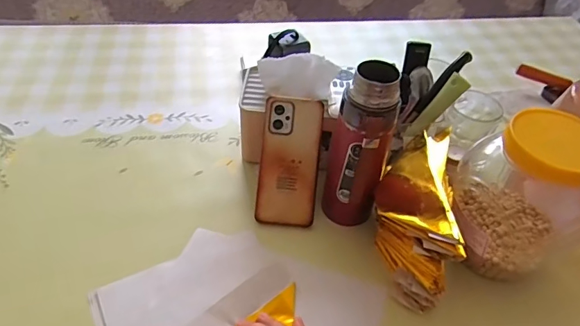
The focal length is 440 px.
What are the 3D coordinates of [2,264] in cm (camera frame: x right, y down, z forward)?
(-33.4, 11.8, 51.1)

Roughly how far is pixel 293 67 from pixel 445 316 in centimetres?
36.5

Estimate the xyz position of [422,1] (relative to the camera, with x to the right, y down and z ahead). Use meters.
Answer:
(0.429, -0.526, 1.431)

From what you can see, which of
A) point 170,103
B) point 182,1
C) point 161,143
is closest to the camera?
point 161,143

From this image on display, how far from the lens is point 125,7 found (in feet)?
4.269

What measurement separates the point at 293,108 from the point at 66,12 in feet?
3.397

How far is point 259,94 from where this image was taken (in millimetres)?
613

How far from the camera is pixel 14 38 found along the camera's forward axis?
0.878 meters

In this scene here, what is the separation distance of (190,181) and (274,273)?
0.203 m

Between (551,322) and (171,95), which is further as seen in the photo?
(171,95)

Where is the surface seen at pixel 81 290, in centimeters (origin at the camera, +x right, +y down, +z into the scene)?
(-24.2, 14.8, 51.2)

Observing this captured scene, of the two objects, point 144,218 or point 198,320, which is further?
point 144,218

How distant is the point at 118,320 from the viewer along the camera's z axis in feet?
1.530

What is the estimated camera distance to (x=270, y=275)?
19.76 inches

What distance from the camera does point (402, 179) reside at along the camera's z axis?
1.746 ft

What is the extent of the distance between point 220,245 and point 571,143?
38.2 centimetres

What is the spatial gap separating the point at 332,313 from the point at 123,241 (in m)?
0.279

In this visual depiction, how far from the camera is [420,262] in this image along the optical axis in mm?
478

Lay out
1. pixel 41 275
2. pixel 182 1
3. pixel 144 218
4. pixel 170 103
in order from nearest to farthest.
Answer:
pixel 41 275 < pixel 144 218 < pixel 170 103 < pixel 182 1

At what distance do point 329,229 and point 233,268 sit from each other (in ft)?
0.476

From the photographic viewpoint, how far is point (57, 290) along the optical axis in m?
0.506

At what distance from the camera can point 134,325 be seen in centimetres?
46.2

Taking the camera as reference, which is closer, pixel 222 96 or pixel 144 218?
pixel 144 218
